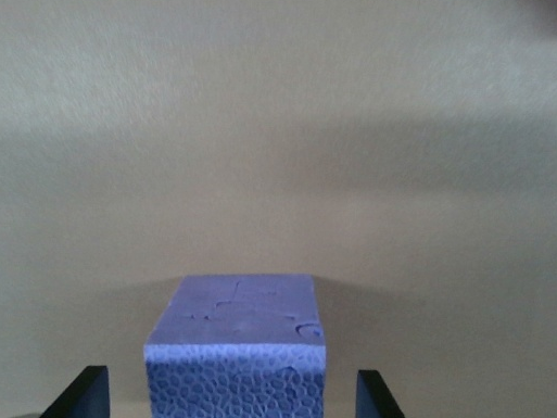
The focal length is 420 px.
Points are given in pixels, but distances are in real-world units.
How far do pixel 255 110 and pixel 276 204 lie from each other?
4.1cm

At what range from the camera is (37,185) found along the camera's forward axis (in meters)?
0.183

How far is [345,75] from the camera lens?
6.84 inches

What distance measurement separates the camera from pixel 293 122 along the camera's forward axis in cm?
17.8

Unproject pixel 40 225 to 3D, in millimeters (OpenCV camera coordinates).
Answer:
(-109, 7, 187)

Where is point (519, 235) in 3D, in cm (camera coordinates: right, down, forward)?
(10.5, 1.2, 18.7)

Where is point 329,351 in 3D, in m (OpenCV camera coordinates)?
(0.024, 0.068, 0.199)

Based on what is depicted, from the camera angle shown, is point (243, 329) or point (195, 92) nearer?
point (243, 329)

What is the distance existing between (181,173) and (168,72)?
0.042 meters

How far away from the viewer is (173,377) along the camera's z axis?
0.135 m

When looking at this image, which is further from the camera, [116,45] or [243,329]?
[116,45]

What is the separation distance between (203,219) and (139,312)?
5.6 cm

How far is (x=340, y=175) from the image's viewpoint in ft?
0.598

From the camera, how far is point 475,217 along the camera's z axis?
0.608ft

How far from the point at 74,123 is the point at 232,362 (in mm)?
121

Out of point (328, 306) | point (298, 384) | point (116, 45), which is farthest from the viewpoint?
point (328, 306)

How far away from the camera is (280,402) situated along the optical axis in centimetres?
13.6

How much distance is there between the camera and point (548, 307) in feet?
0.635

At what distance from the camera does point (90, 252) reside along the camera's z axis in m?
0.189

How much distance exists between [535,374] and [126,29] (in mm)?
240

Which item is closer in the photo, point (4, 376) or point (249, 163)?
point (249, 163)

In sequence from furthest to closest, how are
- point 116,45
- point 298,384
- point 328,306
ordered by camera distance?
point 328,306
point 116,45
point 298,384

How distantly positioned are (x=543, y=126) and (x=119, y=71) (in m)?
0.175
